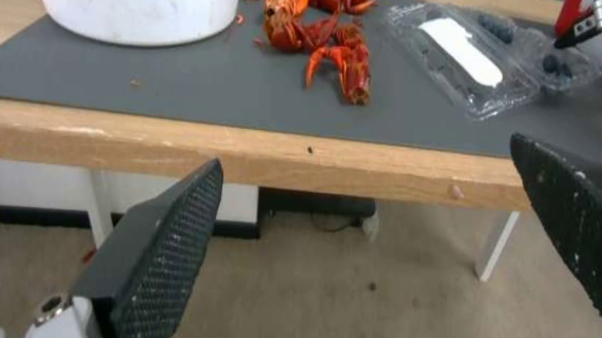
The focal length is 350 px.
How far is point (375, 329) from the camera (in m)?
1.056
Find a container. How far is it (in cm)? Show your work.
Position in the image: (493, 57)
Endpoints: (390, 30), (557, 94)
Span in pixels = √((557 − 390)² + (94 − 30)²) = 179 px
True span ≈ 21.8 cm
Depth = focal length × true span ÷ span in pixels = 350 × 21.8 ÷ 179 = 42.6 cm
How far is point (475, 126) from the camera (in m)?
0.336
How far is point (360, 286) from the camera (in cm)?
114.7
